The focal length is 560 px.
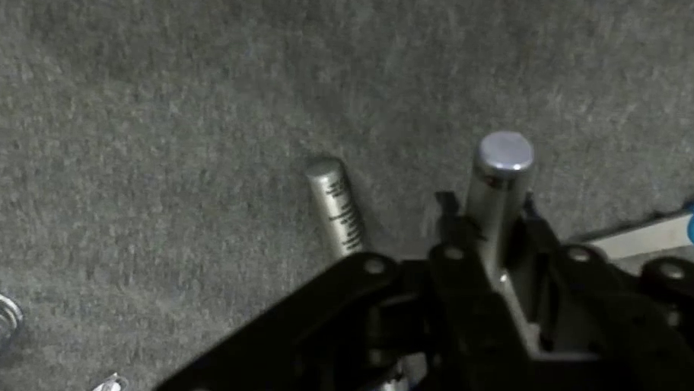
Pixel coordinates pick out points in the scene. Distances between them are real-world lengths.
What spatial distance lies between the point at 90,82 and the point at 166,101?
26mm

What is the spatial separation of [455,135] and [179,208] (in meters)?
0.11

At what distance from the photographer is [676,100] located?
215mm

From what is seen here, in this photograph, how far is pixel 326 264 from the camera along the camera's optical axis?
247 millimetres

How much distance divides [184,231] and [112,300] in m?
0.05

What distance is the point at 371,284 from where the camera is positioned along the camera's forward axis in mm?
113

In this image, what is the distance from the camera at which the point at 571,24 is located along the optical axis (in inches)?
7.87

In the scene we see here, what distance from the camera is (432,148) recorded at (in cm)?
22.1

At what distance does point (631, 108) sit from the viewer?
8.50 inches

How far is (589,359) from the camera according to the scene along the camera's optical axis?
0.312ft

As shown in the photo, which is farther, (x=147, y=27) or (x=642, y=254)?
(x=642, y=254)

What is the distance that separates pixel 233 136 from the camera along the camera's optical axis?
0.22 metres

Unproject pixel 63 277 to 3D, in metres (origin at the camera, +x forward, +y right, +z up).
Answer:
(0.243, -0.117, -0.033)

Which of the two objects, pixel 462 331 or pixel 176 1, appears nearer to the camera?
pixel 462 331

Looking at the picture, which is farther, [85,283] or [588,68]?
[85,283]

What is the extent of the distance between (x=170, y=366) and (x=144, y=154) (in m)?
0.11

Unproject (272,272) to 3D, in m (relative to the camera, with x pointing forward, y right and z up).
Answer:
(0.246, -0.032, -0.033)

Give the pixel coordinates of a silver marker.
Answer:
(500, 187)
